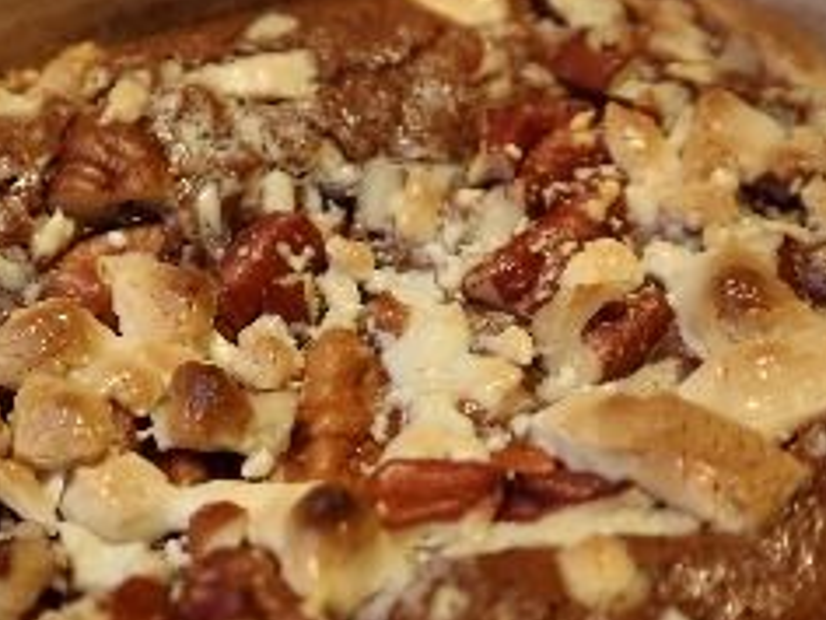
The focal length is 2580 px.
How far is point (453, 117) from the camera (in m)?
0.250
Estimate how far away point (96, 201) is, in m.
0.237
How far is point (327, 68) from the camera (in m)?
0.251
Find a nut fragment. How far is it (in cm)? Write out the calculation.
Position in the image: (673, 453)
Endpoints: (537, 415), (796, 488)
Size in pixels = sqrt((796 - 537)^2 + (488 - 415)^2) = 269 px
Real size ≈ 2.2 cm
Depth = focal length * real size / size in pixels = 2580 * 2.2 / 269 = 21.1 cm
